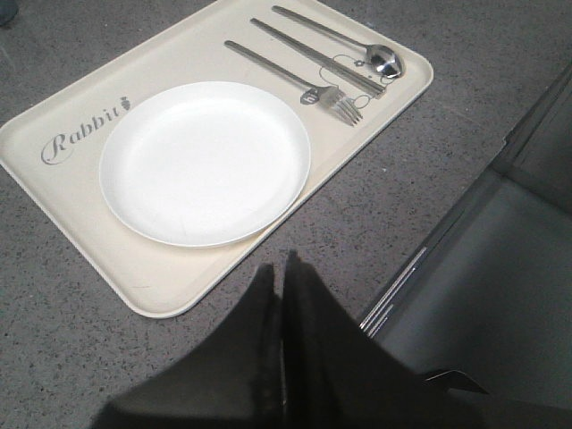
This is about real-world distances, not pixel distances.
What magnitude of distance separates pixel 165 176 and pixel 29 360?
0.566ft

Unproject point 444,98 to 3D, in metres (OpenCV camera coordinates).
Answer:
(0.161, -0.098, 0.450)

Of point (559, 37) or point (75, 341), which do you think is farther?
point (559, 37)

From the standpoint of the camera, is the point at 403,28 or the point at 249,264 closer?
the point at 249,264

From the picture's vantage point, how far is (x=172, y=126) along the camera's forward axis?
0.43 metres

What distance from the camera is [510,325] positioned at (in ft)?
3.40

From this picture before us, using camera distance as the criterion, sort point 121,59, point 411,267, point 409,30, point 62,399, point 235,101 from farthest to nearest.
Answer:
point 409,30
point 121,59
point 235,101
point 411,267
point 62,399

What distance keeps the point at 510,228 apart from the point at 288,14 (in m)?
0.94

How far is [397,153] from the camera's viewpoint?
411 mm

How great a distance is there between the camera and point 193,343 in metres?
0.32

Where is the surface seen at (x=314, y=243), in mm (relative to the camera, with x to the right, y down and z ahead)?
(23, 40, 359)

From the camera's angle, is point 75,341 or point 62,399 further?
point 75,341

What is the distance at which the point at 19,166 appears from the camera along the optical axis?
0.40m

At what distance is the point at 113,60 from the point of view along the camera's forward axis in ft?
1.53

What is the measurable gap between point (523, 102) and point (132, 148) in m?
0.39

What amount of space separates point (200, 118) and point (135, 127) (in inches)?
2.42

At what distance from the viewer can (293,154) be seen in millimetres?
400

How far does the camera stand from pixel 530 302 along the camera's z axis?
1.07 metres

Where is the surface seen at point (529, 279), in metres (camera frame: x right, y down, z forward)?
(0.603, 0.210, 1.098)

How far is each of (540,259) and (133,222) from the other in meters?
1.10

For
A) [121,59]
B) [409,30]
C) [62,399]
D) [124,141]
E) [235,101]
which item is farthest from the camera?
[409,30]

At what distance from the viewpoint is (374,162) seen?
0.41 meters

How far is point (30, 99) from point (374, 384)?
0.49 metres
